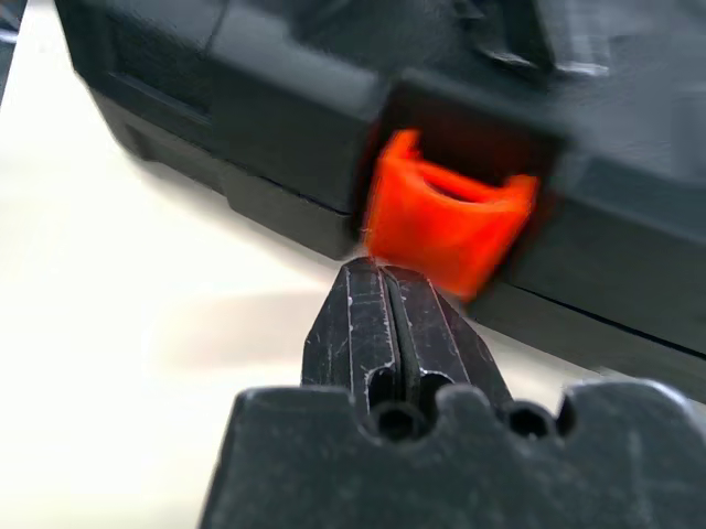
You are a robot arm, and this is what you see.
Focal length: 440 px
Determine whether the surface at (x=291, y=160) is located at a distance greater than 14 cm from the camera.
no
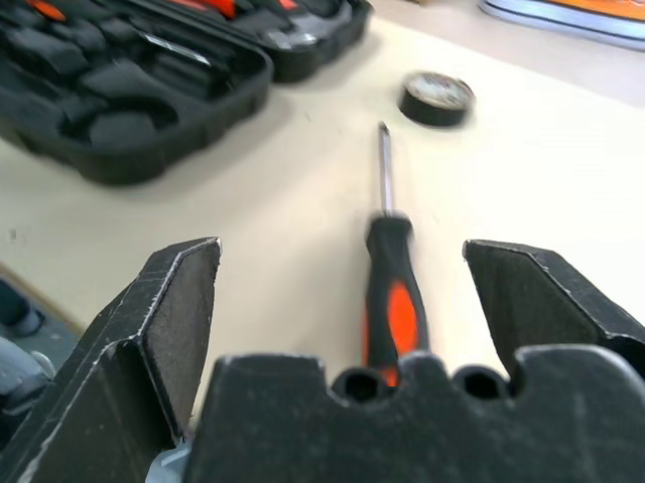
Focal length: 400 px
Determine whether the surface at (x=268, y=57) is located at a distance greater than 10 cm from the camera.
yes
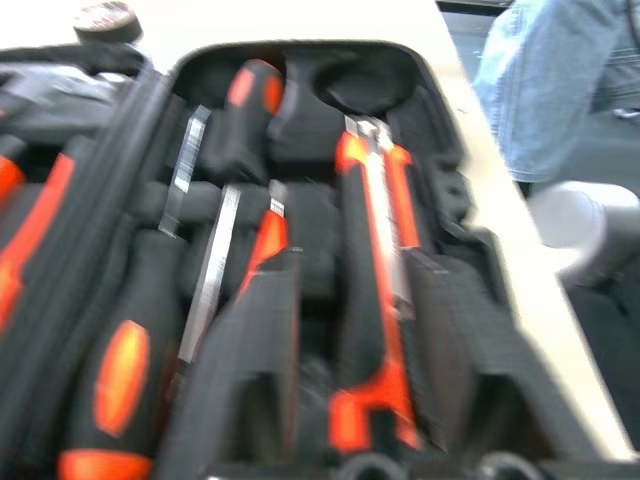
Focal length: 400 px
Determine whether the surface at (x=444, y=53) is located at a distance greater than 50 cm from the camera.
no
